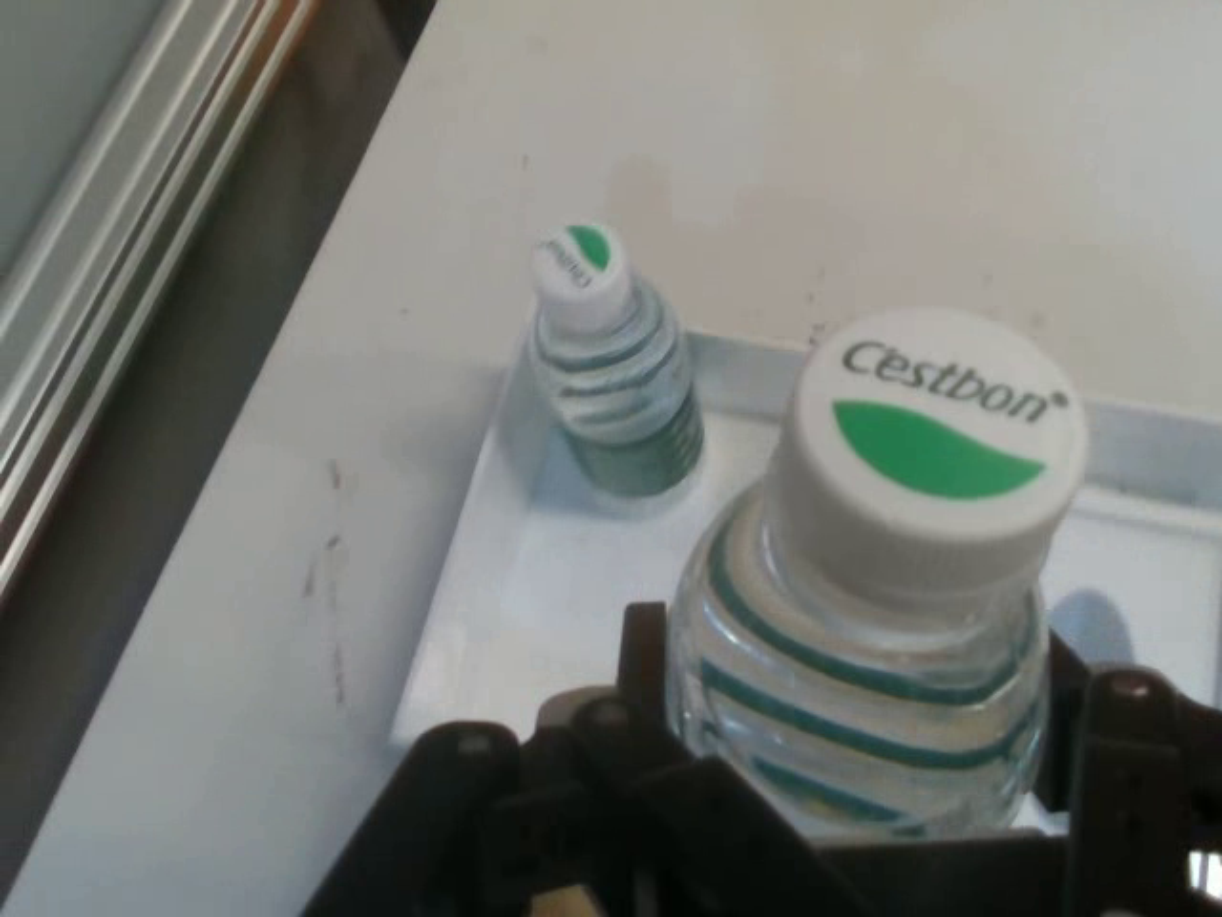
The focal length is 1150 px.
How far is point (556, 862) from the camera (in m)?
0.12
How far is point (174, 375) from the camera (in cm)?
78.6
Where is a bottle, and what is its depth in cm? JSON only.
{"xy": [608, 348], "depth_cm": 40.7}
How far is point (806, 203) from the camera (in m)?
0.60
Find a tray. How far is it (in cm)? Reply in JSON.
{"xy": [545, 564], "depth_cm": 54.0}
